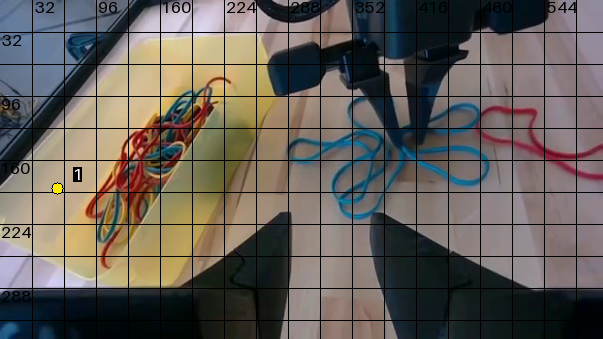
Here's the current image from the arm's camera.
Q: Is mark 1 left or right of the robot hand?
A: Left
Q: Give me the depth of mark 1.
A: Roughly 314 millimeters
